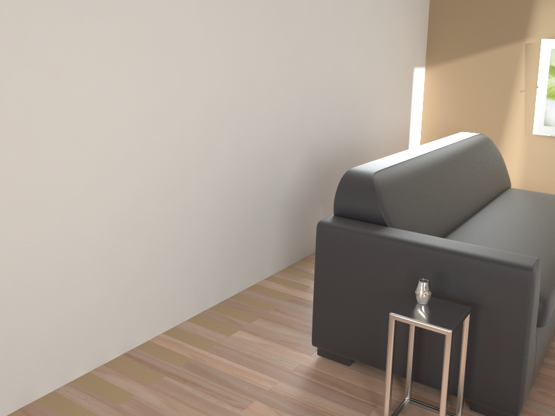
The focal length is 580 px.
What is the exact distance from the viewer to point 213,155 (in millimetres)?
3030

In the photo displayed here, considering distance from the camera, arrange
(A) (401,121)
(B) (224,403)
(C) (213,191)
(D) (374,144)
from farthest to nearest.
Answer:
(A) (401,121) → (D) (374,144) → (C) (213,191) → (B) (224,403)

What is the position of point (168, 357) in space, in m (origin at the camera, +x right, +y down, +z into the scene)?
(-0.49, 0.67, 2.75)

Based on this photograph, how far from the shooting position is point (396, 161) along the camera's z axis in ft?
9.82

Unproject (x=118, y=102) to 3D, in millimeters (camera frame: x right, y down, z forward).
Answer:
(-675, -447, 2450)

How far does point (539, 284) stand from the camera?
7.31 feet

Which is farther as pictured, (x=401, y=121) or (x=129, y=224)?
(x=401, y=121)

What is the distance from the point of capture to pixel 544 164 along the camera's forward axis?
496 centimetres

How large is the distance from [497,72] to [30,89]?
4.13 metres

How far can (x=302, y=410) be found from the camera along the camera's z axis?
2.39 meters

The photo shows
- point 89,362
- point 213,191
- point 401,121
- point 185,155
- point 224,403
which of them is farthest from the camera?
point 401,121

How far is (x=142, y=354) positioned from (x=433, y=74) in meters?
3.81

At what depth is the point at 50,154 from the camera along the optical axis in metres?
2.23

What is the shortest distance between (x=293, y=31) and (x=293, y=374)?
1.95 m

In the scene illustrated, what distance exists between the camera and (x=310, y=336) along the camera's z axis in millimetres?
2969

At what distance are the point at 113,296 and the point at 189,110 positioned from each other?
36.4 inches

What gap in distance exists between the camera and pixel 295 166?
147 inches

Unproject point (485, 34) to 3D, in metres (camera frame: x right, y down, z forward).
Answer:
(1.85, -1.54, 4.98)

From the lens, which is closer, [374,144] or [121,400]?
[121,400]

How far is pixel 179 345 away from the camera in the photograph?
2858 millimetres

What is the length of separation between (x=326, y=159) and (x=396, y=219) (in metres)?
1.50

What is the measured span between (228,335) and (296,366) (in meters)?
0.42

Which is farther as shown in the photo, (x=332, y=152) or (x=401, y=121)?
(x=401, y=121)
